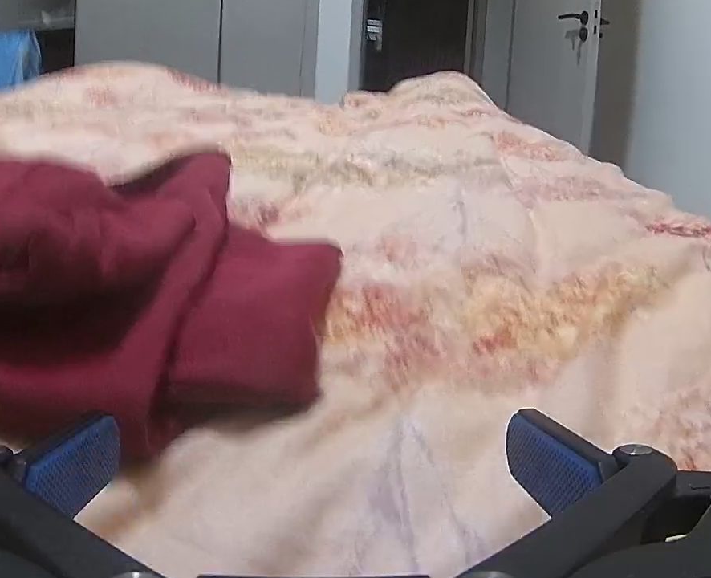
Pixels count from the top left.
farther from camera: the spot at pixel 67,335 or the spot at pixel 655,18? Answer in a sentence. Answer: The spot at pixel 655,18 is further.
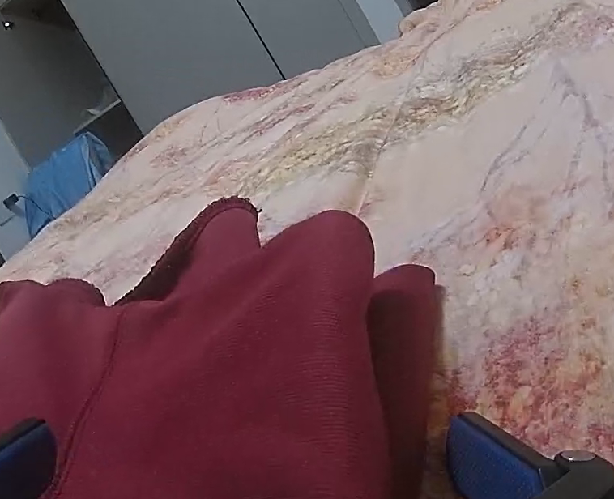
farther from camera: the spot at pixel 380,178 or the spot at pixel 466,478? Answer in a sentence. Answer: The spot at pixel 380,178 is further.
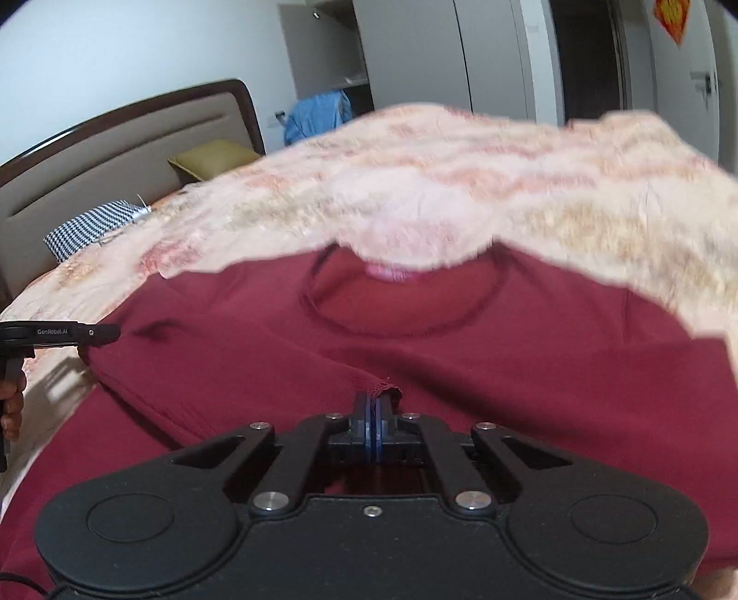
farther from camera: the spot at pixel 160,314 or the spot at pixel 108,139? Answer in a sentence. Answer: The spot at pixel 108,139 is further.
